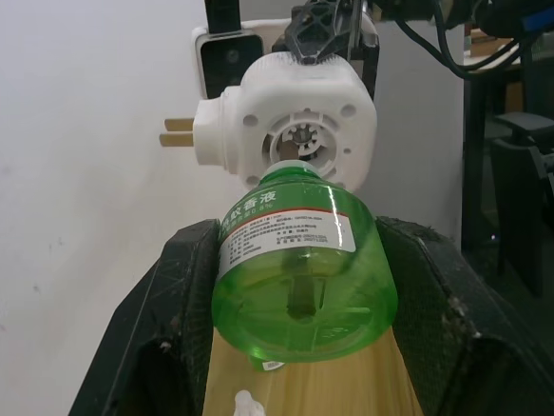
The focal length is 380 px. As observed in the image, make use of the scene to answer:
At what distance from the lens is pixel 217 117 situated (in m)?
0.142

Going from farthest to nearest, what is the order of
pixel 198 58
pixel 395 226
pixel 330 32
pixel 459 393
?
pixel 198 58 > pixel 330 32 > pixel 395 226 > pixel 459 393

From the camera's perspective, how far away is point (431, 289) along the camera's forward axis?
2.65 inches

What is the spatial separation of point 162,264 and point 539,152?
3.231 ft

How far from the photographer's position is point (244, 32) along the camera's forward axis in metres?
0.202

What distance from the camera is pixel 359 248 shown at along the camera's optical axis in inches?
3.02

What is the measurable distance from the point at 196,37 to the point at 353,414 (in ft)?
1.129

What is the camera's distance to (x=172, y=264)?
7.2 cm

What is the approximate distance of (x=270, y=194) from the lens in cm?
8.7

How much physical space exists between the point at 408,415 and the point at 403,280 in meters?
0.323

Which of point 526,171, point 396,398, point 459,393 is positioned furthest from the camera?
point 526,171

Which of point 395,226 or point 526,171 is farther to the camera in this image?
point 526,171

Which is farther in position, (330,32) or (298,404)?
(298,404)

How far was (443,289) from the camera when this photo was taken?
6.4cm

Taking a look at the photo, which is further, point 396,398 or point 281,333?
point 396,398

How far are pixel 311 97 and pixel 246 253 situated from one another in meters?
0.073

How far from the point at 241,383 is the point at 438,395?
0.370 m

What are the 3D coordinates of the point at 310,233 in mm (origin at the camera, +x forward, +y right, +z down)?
(76, 7, 5)

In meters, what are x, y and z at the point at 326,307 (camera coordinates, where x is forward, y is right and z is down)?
(0.079, 0.010, 0.021)

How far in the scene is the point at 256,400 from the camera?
0.376 metres

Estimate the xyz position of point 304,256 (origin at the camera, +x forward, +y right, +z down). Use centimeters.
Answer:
(7.3, 0.5, 0.9)

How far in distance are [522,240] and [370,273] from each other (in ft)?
3.413

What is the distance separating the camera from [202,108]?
150 millimetres
